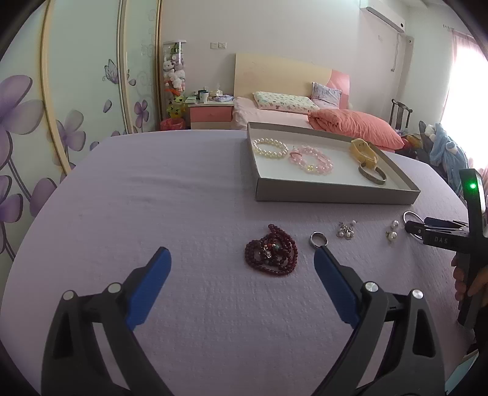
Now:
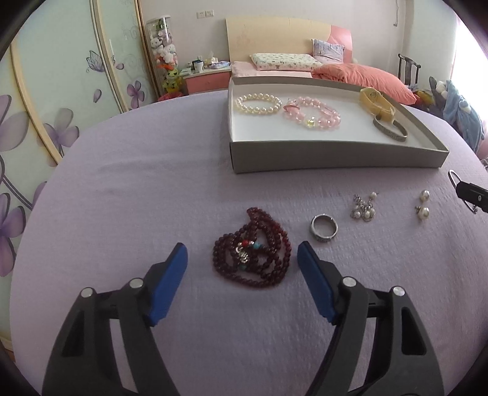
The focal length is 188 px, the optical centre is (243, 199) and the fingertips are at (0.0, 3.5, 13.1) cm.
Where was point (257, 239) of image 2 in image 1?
[275, 244]
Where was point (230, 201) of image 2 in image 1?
[253, 219]
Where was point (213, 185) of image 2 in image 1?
[240, 207]
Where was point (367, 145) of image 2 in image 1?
[352, 187]
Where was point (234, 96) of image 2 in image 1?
[251, 138]
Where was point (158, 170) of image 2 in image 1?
[192, 189]
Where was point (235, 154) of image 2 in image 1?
[260, 187]
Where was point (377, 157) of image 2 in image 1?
[358, 196]
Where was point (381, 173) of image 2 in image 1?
[361, 208]
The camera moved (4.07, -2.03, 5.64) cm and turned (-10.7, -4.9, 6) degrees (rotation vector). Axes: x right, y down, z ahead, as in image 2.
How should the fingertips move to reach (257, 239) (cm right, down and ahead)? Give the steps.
In image 1: (275, 244)
Lens distortion: small
With the camera's turn undone = (275, 244) rotated by (10.7, 4.9, -6) degrees = (294, 204)
Parallax in x = 294 - 257 = 37 px
Pixels from centre = 294 - 243 = 51 px
Depth = (focal length * move right - pixels from centre * move ahead) / parallax = (188 * 4.07 - 51 * 5.64) / 37 = (765.16 - 287.64) / 37 = 477.52 / 37 = 12.9 cm
Right of the camera = (x - centre x) * depth / focal length = (257 - 243) * 12.9 / 188 = 1.0 cm
Down from the camera = (y - centre y) * depth / focal length = (239 - 199) * 12.9 / 188 = 2.7 cm
From the fingertips = (right, down, depth) - fingertips = (1.0, 2.7, 12.9) - (0.0, 3.5, 13.1) = (1.0, -0.8, -0.2) cm
Would the fingertips close on that exact spot? yes
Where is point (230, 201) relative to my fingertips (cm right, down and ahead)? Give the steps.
In image 1: (253, 219)
Lens distortion: small
With the camera's turn undone = (253, 219) rotated by (10.7, 4.9, -6) degrees = (269, 182)
Parallax in x = 269 - 230 = 39 px
Pixels from centre = 269 - 243 = 26 px
Depth = (focal length * move right - pixels from centre * move ahead) / parallax = (188 * 4.07 - 26 * 5.64) / 39 = (765.16 - 146.64) / 39 = 618.52 / 39 = 15.9 cm
Right of the camera = (x - centre x) * depth / focal length = (230 - 243) * 15.9 / 188 = -1.1 cm
Down from the camera = (y - centre y) * depth / focal length = (201 - 199) * 15.9 / 188 = 0.2 cm
From the fingertips = (right, down, depth) - fingertips = (-1.1, 0.2, 15.9) - (0.0, 3.5, 13.1) = (-1.1, -3.3, 2.8) cm
Would the fingertips close on that exact spot? no
